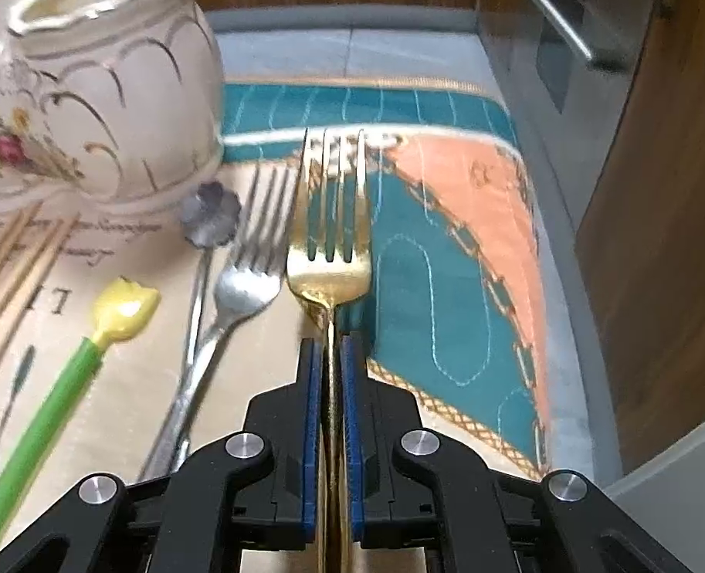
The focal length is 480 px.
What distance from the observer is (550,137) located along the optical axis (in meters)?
0.815

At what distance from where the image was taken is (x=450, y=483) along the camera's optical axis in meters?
0.073

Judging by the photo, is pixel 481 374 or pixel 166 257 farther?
pixel 166 257

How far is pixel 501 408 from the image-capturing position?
140 millimetres

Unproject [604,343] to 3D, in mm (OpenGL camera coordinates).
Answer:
(347, -86, -590)

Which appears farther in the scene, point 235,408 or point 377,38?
point 377,38

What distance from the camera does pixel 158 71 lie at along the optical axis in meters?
0.150

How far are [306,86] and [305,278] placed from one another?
0.158 metres

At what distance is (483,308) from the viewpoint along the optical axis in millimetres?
163

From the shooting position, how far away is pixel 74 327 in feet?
0.527

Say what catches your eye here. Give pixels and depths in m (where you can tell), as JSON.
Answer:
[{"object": "silver fork", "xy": [241, 282], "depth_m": 0.174}, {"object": "silver spoon", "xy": [210, 212], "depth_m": 0.185}, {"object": "gold fork", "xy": [331, 220]}]

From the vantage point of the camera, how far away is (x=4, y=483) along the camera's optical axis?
0.117 metres

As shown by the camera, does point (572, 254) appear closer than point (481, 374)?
No

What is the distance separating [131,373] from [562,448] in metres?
0.603

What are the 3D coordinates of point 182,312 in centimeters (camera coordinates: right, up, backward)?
(-6.2, -1.0, -16.6)

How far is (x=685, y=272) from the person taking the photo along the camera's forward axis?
0.399m

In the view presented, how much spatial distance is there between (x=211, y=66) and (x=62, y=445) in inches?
6.17

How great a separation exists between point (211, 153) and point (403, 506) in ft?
0.583
